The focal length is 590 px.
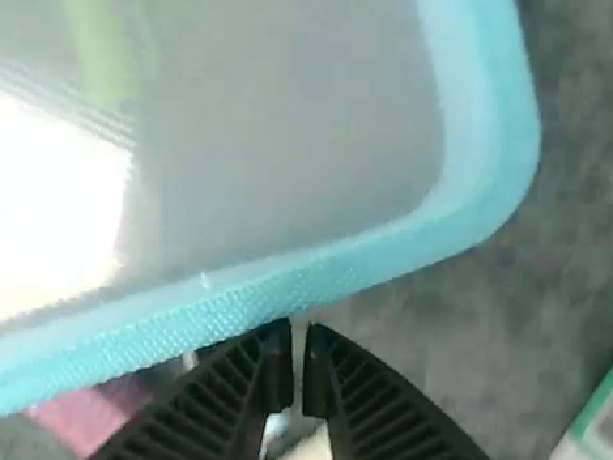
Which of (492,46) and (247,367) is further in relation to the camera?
(492,46)

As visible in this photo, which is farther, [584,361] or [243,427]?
[584,361]

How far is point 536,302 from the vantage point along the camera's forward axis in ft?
0.51

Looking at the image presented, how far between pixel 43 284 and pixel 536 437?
14.1 cm

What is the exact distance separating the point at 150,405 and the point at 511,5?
0.387 ft

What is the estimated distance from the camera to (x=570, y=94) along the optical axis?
145 mm

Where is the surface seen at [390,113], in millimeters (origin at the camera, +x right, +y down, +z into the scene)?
(21, -29, 147)

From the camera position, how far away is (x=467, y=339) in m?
0.16

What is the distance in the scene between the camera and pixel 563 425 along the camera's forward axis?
0.16 m

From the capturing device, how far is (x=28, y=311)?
158mm

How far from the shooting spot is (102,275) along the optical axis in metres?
0.16

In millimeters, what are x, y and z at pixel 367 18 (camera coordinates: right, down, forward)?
(15, -51, 143)

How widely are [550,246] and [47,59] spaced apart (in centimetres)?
13.4

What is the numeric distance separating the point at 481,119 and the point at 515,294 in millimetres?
48

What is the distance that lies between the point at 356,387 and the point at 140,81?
0.09 meters

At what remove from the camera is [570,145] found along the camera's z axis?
0.15 metres

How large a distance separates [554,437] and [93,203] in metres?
0.14

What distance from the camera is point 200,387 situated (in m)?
0.11

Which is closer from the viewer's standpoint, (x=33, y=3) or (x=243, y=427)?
(x=243, y=427)

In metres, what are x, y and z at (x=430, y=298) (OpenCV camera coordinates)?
(0.033, 0.018, 0.156)

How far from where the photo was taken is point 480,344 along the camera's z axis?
0.520ft
